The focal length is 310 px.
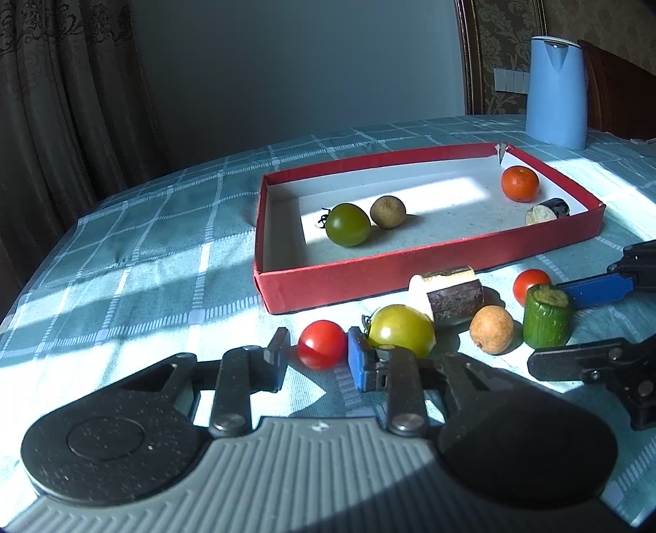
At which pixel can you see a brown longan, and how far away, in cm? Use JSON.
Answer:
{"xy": [388, 211], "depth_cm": 25.0}

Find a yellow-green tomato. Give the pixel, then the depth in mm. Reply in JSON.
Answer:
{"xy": [401, 330], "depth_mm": 139}

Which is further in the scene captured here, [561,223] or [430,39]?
[430,39]

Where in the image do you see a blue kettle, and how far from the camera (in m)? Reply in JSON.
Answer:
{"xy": [556, 90], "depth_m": 0.396}

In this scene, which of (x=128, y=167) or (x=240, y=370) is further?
(x=128, y=167)

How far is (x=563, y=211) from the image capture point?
0.194 meters

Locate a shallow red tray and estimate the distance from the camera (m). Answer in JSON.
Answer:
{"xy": [389, 276], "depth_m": 0.190}

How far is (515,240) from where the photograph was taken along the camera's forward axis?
18.9cm

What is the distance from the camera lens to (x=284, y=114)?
1.091 metres

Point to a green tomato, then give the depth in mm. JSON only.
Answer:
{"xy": [348, 224], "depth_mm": 232}

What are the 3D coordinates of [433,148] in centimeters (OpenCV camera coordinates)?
(13.9, -13.8, 34.1)

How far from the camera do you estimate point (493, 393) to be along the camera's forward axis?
0.064 metres

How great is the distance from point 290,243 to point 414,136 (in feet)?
1.297

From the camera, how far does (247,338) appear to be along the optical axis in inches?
7.33

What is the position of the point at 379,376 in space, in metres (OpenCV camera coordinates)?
(0.020, 0.040, 0.099)

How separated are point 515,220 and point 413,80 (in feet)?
3.245

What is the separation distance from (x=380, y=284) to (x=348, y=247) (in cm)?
6.0

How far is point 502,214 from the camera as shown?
26.2cm

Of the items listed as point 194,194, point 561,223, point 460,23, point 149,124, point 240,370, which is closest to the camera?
point 240,370

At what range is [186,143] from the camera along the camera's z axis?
1.150m

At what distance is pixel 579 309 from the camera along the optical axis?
14.7 centimetres

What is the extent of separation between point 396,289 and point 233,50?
1166 mm

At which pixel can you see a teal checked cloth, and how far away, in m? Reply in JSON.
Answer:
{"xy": [164, 254], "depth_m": 0.289}
